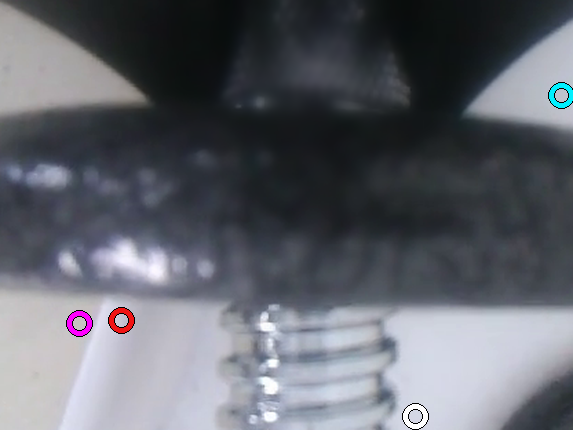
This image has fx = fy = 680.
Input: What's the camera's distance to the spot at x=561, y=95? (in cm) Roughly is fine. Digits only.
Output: 16
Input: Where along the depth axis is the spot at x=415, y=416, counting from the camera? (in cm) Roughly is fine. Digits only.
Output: 16
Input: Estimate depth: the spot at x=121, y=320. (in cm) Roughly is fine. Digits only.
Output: 15
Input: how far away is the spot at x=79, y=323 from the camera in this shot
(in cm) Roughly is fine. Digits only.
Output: 15
